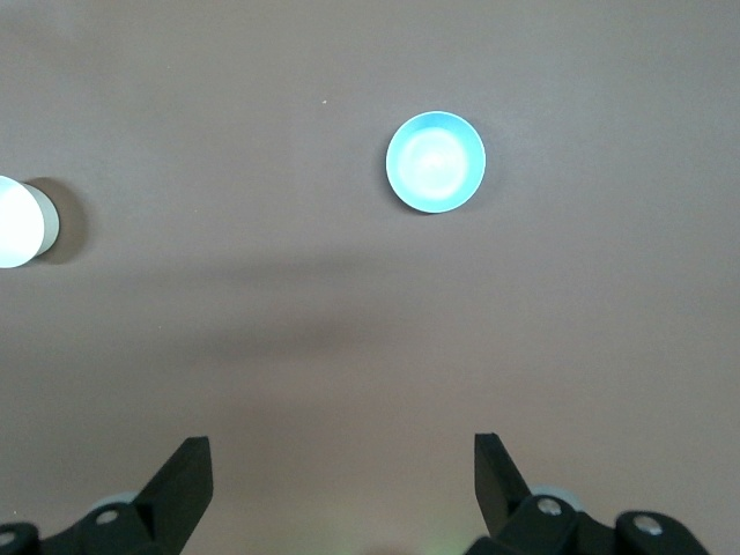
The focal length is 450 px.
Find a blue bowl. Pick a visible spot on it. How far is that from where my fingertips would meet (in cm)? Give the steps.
Where the fingertips would meet: pixel (343, 442), depth ≈ 16.4 cm
Blue bowl: pixel (435, 158), depth ≈ 58.1 cm
Ahead = object depth - fingertip depth = 58.1 - 16.4 = 41.7 cm
Right of the fingertips ≈ 9.2 cm
Down from the fingertips ≈ -21.6 cm
Straight-line distance = √(ahead² + right² + down²) = √(41.7² + 9.2² + (-21.6)²) = 47.9 cm
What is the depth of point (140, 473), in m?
0.686
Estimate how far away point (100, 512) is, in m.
0.104
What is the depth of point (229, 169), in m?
0.597
